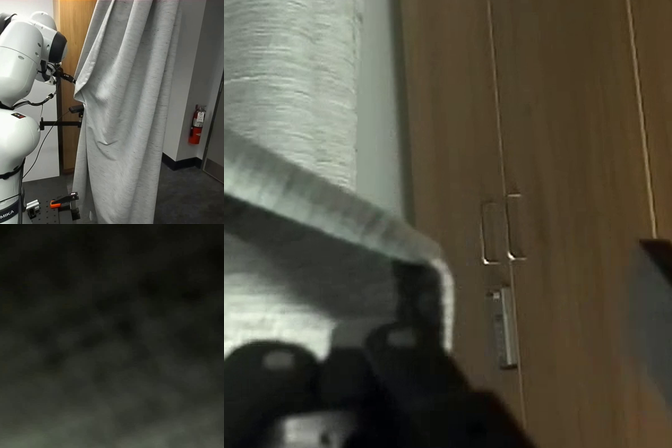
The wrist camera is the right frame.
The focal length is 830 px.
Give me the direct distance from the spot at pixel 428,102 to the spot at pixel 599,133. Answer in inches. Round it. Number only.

20

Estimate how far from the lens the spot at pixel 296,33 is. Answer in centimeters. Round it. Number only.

42

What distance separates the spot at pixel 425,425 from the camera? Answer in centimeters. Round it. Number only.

10

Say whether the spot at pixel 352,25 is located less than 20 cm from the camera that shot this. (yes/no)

no

